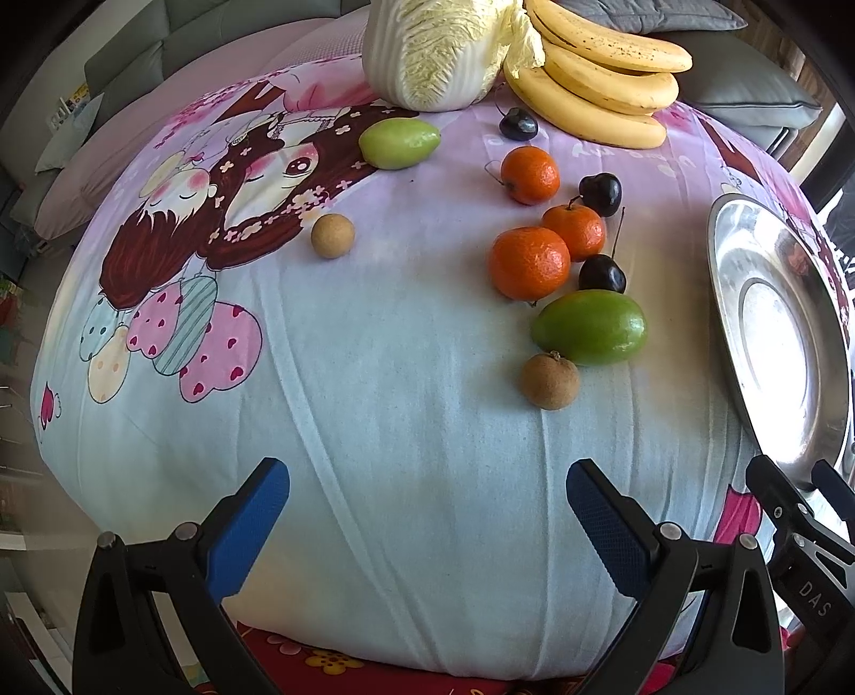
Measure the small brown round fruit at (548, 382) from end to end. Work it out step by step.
Real size ≈ 1.8 cm
Opposite edges: (534, 404), (564, 358)
Apparent size = √((564 - 534)² + (404 - 358)²) = 55 px
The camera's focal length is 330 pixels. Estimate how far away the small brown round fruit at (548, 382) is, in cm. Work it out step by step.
Depth = focal length × real size / apparent size = 330 × 1.8 / 55 = 10.8 cm
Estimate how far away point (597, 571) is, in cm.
9.0
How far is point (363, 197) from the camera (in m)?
0.143
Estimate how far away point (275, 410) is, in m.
0.116
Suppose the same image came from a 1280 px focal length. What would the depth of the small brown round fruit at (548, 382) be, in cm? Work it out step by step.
Depth = focal length × real size / apparent size = 1280 × 1.8 / 55 = 41.9 cm
